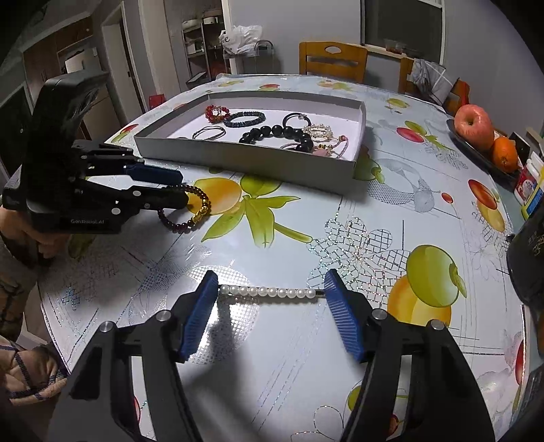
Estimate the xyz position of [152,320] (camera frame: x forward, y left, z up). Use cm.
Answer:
(6.8, 4.7, -3.9)

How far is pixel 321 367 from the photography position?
0.304ft

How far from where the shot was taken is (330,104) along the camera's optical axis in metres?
0.283

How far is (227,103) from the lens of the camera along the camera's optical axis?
352mm

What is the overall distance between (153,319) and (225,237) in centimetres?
9.5

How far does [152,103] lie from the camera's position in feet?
5.937

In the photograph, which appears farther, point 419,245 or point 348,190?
point 348,190

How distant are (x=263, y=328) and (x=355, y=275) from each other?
6.9cm

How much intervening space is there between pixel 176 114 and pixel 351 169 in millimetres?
312

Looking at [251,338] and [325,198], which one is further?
[325,198]

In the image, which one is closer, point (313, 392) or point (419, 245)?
point (313, 392)

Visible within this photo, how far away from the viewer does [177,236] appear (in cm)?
16.2

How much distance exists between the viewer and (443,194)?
17.5 cm

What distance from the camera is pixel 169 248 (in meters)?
0.154

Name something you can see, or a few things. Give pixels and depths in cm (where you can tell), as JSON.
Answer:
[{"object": "white plastic bag", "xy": [241, 37]}, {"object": "pale door", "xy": [119, 61]}, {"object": "dark window", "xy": [401, 22]}, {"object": "checked cloth", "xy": [426, 79]}, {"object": "metal shelf rack", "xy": [201, 44]}, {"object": "round bench", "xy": [340, 238], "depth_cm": 15.0}]

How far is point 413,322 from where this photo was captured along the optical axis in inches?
3.95

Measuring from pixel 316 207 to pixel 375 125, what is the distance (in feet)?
0.756

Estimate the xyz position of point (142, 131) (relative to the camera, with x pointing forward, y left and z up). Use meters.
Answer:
(0.255, 0.193, 0.140)
